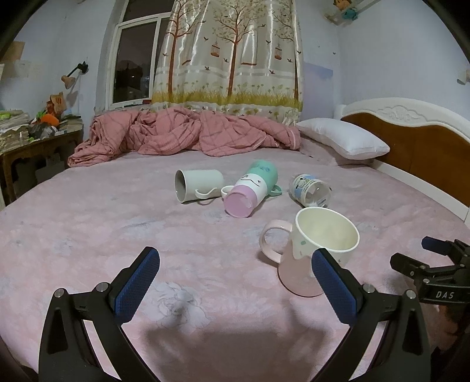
distance camera the white pillow at (353, 142)
A: 146.2cm
B: 79.7cm

B

What is the longest dimension of the white mug at (193, 184)?
A: 13.1cm
B: 6.9cm

A

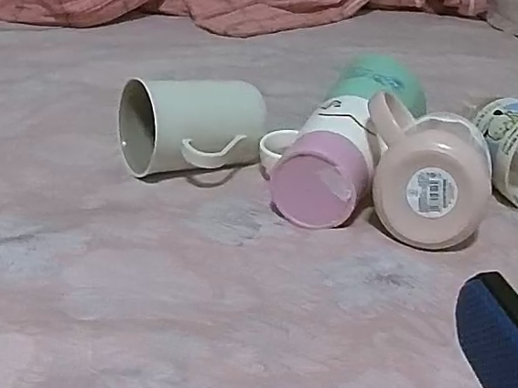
distance camera the white mug at (169, 124)
A: 78.6cm
B: 43.9cm
C: 140.5cm
D: 24.6cm

B

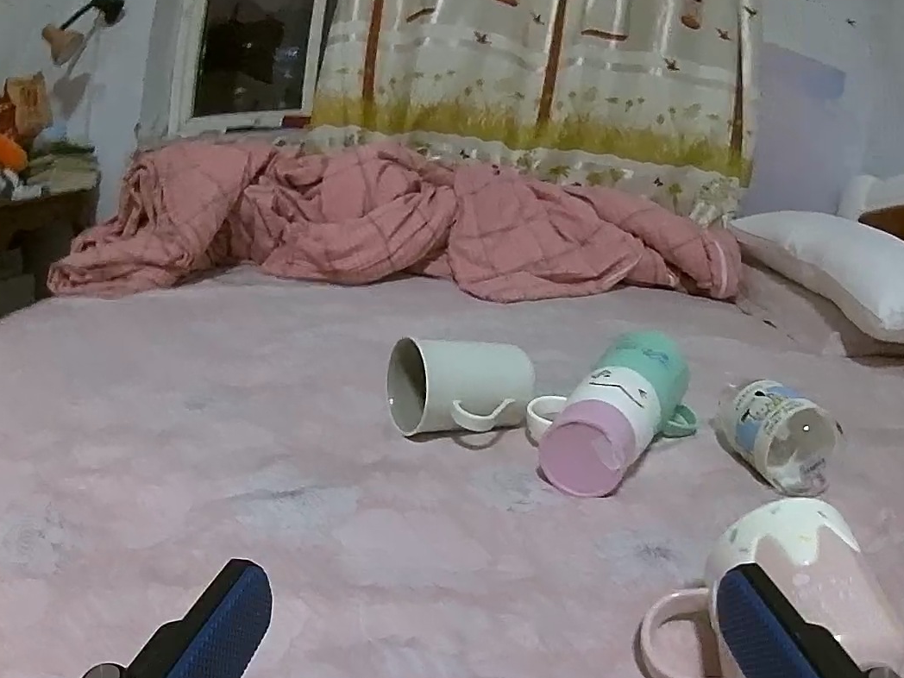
distance camera the pink bedsheet at (365, 215)
A: 100.6cm
B: 50.6cm

A

